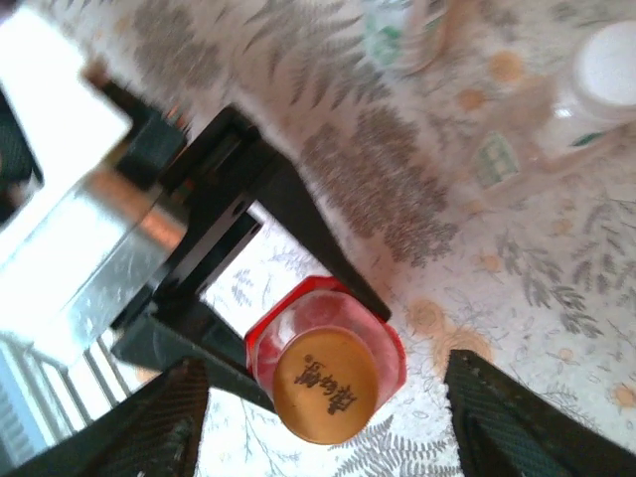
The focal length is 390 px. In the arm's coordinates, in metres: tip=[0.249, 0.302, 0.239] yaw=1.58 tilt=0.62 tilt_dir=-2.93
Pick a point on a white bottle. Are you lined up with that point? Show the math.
White bottle: pixel (544, 131)
Spot straight below the gripper: (331, 366)
Gap right in the picture ≈ 0.103 m
Gap up in the picture ≈ 0.102 m
Picture right, in the arm's axes = (cos(yaw), sin(yaw)) = (cos(1.58), sin(1.58)) = (-0.009, 1.000)
Picture up, in the arm's axes = (-sin(yaw), cos(yaw)) = (-1.000, -0.009)
Move = gap right × picture right + gap up × picture up = 0.103 × (-0.009, 1.000) + 0.102 × (-1.000, -0.009) = (-0.103, 0.102) m
Target = tip + move = (0.249, 0.302) + (-0.103, 0.102) = (0.146, 0.404) m
Length of the move = √((-0.103)² + 0.102²) = 0.145 m
Lined up (within 0.02 m)? 0.145 ≥ 0.02, so no
